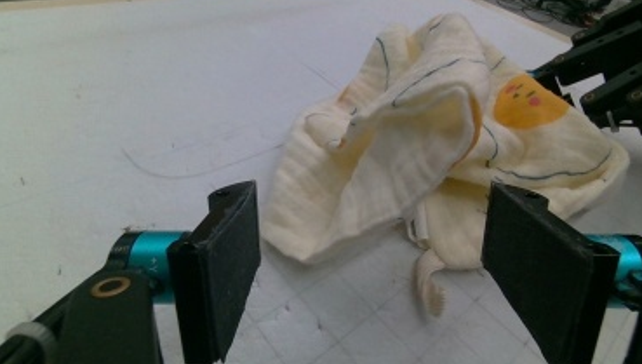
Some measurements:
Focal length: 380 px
In three-dimensional space, how far apart are the point at (105, 128) and the point at (160, 110)?
(A) 0.032 meters (B) 0.017 meters (C) 0.009 meters (D) 0.005 meters
A
In three-dimensional space, how far apart are the point at (68, 204) and the point at (253, 138)?
(A) 0.094 meters (B) 0.405 meters (C) 0.195 meters
A
In three-dimensional space, how far apart are the point at (200, 75) and the point at (20, 46)?
(A) 0.057 meters (B) 0.119 meters (C) 0.027 meters
B
Tell me the distance between the camera and the point at (160, 110).
(A) 0.147 meters (B) 0.227 meters
B
How far does the camera sit from the point at (253, 138)?
(A) 0.218 meters (B) 0.104 meters
A
Which of these two is further from the camera: the point at (583, 296), the point at (20, 46)?
(A) the point at (20, 46) (B) the point at (583, 296)
A
i need the depth for the point at (68, 204)
(A) 0.168 meters (B) 0.361 meters
A
